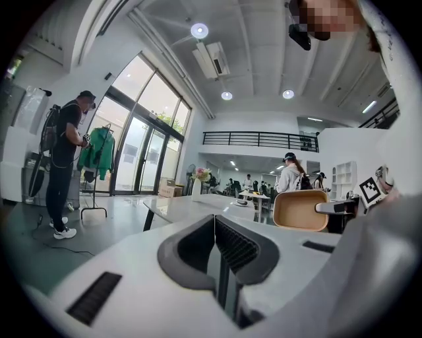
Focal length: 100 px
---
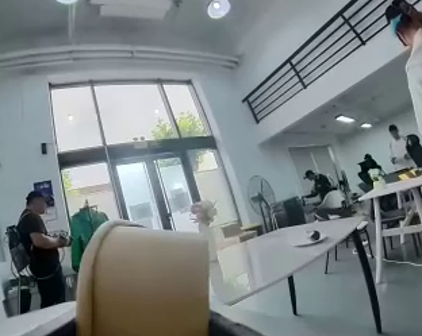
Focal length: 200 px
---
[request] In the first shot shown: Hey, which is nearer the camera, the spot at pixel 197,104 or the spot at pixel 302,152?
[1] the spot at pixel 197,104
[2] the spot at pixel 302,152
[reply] 2
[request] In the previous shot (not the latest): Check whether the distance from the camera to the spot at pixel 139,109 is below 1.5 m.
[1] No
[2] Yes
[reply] 1
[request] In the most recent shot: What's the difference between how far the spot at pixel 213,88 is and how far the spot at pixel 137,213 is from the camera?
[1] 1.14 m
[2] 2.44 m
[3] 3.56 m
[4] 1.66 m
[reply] 4
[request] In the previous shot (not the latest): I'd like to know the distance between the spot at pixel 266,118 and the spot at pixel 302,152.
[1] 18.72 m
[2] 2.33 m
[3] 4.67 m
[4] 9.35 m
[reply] 2
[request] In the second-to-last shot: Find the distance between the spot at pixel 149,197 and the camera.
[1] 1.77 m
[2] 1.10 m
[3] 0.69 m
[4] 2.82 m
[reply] 4
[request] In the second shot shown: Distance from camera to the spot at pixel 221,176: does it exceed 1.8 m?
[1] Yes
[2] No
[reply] 1
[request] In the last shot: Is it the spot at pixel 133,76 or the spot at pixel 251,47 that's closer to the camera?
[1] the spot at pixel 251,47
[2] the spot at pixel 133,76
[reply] 2
